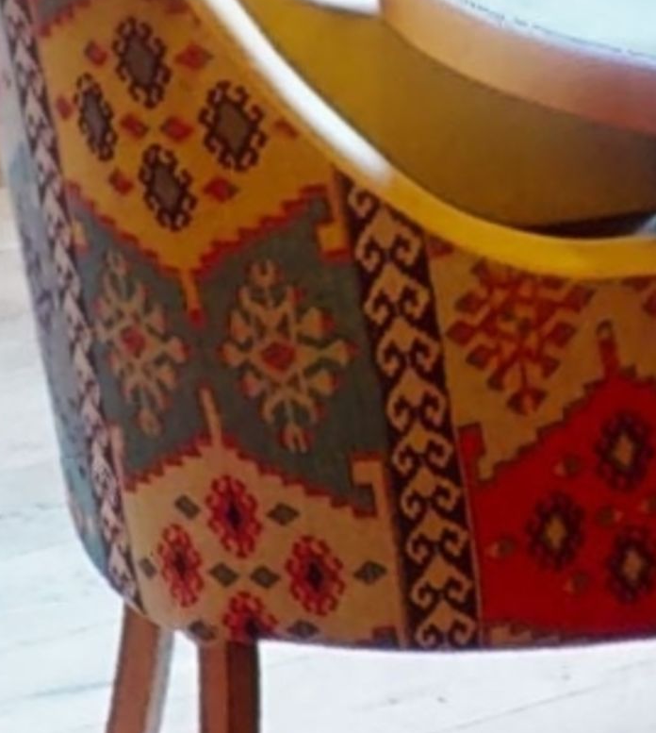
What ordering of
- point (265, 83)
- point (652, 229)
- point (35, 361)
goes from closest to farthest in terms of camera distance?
1. point (265, 83)
2. point (652, 229)
3. point (35, 361)

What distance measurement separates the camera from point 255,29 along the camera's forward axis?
2018 mm

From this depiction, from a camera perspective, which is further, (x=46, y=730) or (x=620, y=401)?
(x=46, y=730)

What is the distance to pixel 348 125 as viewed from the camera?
224 cm

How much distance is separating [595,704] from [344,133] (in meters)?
0.87

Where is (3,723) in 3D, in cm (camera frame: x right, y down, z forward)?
(-26, 29, 276)

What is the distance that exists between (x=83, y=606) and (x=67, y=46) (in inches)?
40.5

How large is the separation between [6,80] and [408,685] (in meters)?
0.85

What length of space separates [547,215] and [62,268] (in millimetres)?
528

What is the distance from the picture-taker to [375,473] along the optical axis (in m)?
2.05

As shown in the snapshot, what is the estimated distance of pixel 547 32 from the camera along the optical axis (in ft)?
6.75

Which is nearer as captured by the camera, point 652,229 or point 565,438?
point 565,438

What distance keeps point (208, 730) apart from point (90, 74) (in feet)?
1.48

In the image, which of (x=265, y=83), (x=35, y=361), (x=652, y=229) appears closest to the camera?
(x=265, y=83)

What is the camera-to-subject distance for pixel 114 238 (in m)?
2.05

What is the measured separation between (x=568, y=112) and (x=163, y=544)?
371 millimetres

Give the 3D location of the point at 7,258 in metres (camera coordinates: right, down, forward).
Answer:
(-0.35, -0.12, 3.75)

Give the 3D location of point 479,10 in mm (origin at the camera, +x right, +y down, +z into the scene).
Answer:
(94, -220, 2107)

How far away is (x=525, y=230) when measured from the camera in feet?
8.19

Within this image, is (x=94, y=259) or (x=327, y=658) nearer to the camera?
(x=94, y=259)

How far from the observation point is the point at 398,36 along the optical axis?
2424 millimetres

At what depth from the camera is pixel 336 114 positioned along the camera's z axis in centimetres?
226

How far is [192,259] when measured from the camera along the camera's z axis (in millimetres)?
2020
